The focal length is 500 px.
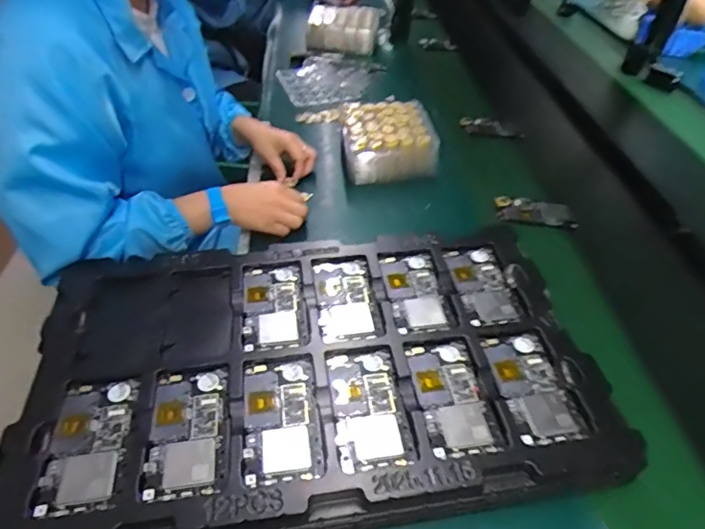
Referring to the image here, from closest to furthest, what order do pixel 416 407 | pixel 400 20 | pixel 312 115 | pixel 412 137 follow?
pixel 416 407
pixel 412 137
pixel 312 115
pixel 400 20

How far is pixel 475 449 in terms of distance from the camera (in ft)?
1.471

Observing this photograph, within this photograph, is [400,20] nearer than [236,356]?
No

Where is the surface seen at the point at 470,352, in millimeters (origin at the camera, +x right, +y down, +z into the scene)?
(124, 92, 526)

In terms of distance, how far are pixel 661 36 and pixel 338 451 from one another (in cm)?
135.9

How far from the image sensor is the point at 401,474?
1.395 ft

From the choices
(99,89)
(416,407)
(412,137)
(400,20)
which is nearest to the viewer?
(416,407)

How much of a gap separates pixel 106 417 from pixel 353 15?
108.5cm

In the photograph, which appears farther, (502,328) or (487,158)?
(487,158)

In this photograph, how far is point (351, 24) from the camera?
1161 mm

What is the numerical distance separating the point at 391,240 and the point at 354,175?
218mm

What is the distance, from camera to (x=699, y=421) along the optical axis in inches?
21.18

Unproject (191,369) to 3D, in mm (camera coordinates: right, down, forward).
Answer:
(-161, 105, 501)

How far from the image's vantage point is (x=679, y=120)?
1210mm

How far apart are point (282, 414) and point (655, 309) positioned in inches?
18.01

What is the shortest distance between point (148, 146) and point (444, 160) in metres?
0.535

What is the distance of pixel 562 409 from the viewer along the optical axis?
0.481 meters

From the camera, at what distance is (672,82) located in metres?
1.140

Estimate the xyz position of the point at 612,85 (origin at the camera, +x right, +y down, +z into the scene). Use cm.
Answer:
(72.5, -50.0, 139.2)

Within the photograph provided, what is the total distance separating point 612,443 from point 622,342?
167mm

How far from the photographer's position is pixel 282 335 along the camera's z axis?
534mm

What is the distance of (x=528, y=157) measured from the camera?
38.91 inches

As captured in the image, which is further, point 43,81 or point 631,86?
point 631,86
